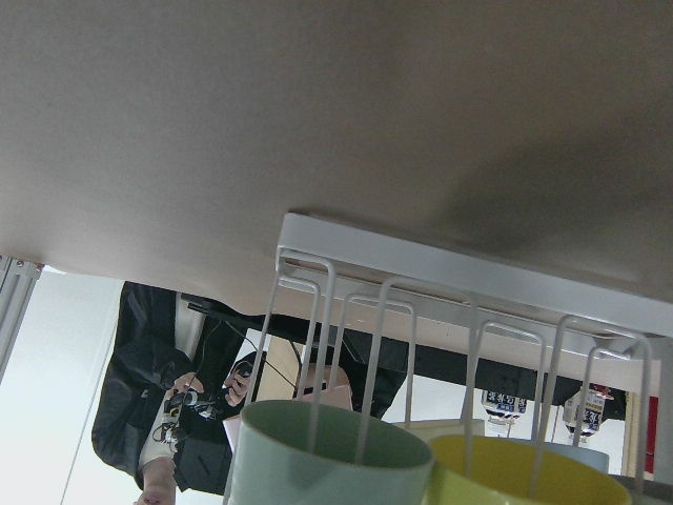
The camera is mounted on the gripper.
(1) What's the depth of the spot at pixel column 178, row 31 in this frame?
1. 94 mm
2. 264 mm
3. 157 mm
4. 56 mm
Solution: 1
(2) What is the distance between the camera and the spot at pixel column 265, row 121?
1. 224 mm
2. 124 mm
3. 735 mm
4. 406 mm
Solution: 2
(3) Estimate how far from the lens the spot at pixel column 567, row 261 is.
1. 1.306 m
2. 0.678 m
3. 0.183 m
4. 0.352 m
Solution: 3
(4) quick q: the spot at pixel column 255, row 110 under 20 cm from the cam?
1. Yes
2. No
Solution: 1
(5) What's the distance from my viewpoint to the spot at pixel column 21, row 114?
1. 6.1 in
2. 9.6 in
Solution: 1
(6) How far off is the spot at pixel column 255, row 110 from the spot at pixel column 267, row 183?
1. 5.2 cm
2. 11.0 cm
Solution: 1
